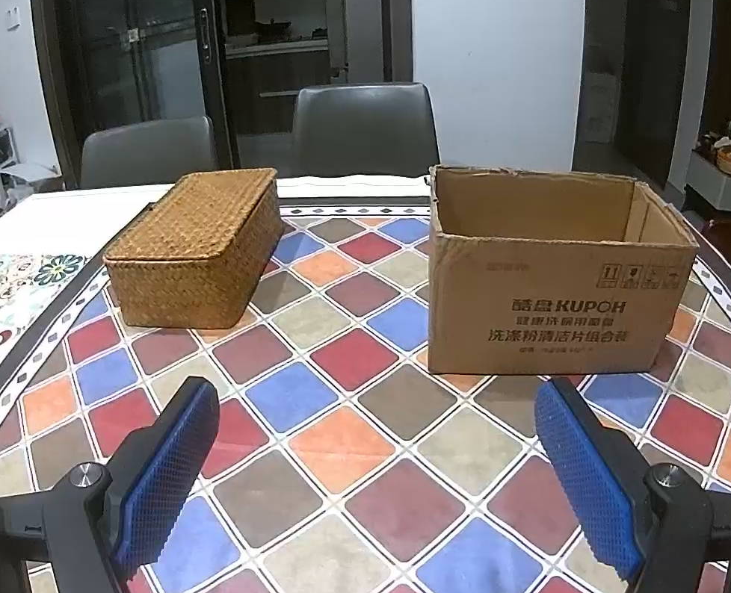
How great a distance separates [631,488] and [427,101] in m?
1.227

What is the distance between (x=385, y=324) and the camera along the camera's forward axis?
1.626 ft

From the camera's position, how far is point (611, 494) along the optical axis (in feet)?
0.240

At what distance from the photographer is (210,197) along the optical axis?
57.9 cm

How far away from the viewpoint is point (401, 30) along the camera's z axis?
1317mm

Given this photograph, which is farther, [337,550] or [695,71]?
[695,71]

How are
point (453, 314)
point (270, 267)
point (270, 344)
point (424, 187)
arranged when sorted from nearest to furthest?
1. point (453, 314)
2. point (270, 344)
3. point (270, 267)
4. point (424, 187)

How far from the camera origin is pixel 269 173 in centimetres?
63.6

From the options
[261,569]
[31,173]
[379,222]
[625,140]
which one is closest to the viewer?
[261,569]

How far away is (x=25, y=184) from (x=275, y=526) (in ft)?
6.679

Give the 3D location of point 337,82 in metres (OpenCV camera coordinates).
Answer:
(-0.115, -0.842, 1.676)

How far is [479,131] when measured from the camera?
1.502 m

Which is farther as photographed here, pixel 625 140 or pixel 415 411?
pixel 625 140

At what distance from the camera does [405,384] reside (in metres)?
0.423

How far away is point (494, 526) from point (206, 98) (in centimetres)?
174.4

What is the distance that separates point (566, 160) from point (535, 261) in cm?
142.0

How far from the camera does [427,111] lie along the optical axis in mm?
1158

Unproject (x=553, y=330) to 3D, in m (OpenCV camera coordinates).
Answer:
(0.164, 0.032, 0.378)

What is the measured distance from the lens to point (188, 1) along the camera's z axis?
4.573 feet

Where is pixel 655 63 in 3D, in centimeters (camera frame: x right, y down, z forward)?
(205.0, -160.3, 245.0)

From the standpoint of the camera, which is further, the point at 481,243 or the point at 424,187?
the point at 424,187

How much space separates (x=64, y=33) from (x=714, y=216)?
339.0 centimetres

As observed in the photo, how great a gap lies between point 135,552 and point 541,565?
29.7 centimetres
